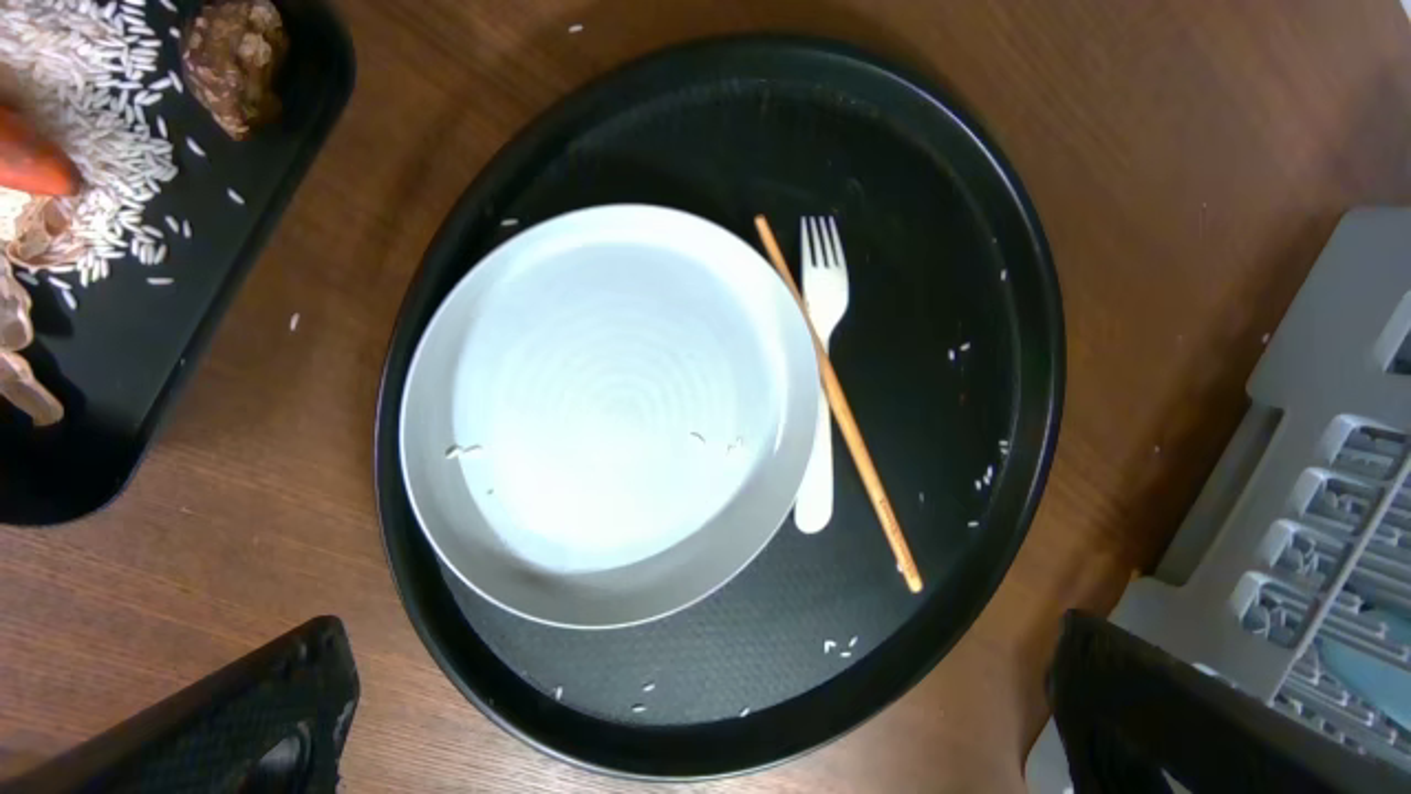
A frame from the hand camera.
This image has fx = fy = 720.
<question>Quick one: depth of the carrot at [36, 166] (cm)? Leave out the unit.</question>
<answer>21.8</answer>
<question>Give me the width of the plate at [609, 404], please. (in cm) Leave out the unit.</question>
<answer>18.5</answer>
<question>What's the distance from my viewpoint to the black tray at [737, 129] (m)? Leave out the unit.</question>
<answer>0.317</answer>
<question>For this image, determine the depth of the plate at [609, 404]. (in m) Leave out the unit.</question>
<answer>0.322</answer>
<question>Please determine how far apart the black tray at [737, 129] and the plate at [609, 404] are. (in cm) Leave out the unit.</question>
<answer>13.5</answer>
